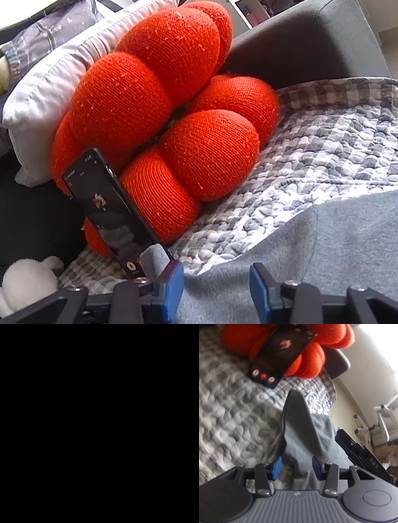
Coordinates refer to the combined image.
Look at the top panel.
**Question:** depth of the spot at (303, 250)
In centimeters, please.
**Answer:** Maybe 18.5 cm.

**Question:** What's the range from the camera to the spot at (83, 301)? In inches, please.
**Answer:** Roughly 3.1 in from the viewpoint.

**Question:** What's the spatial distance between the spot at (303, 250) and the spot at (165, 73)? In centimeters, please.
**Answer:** approx 24.3 cm

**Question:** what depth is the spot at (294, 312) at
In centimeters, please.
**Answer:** Close to 7.1 cm.

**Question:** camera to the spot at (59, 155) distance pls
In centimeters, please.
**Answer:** About 36.1 cm.

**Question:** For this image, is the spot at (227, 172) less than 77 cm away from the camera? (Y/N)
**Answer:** Y

